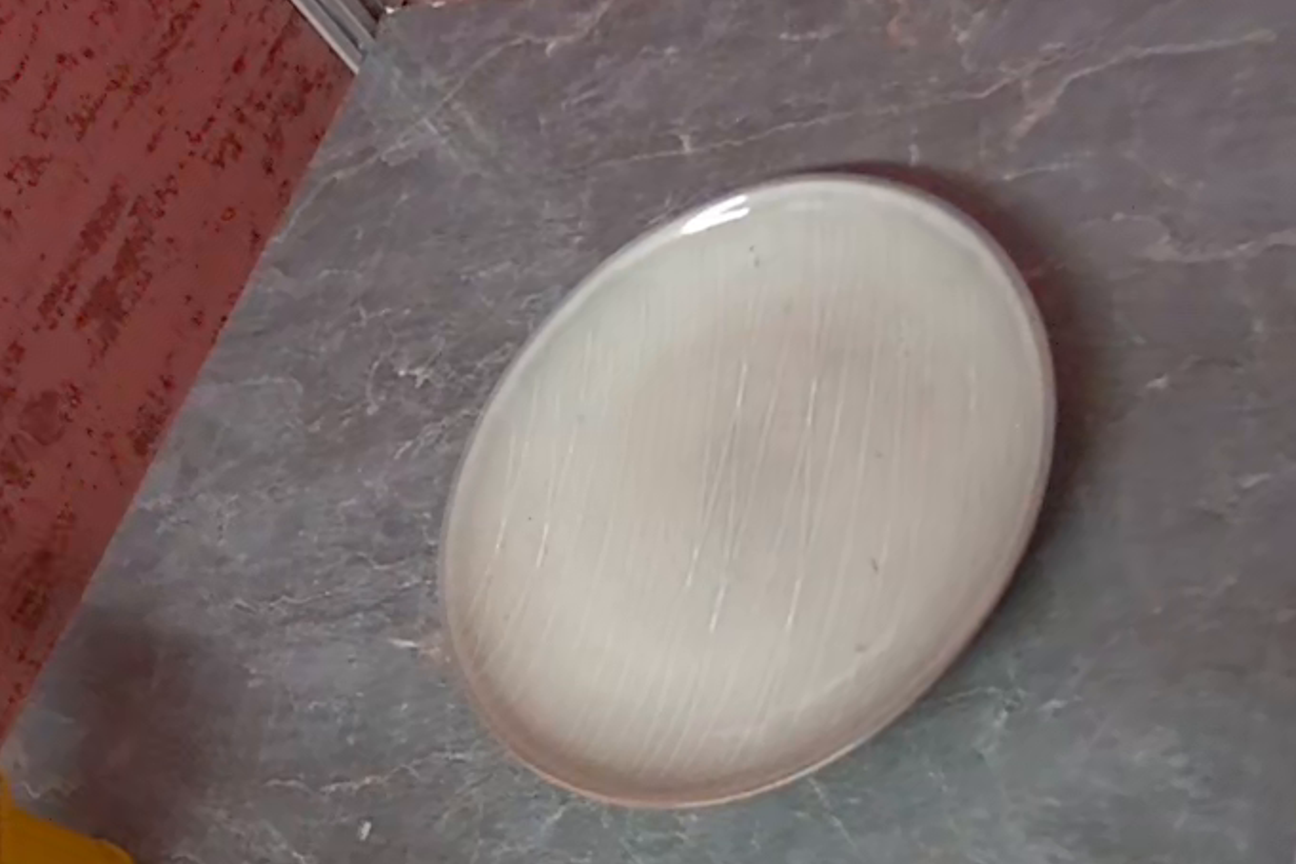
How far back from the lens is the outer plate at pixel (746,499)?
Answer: 40.0 centimeters
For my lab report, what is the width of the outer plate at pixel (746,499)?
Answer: 20.2 centimeters
